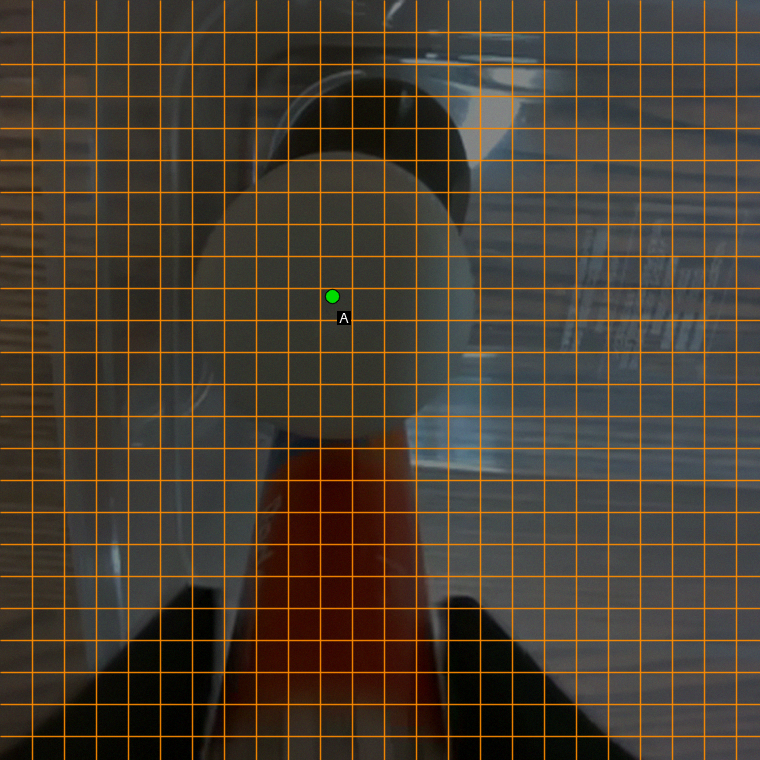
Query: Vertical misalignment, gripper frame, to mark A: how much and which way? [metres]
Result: A correction of 0.050 m up.
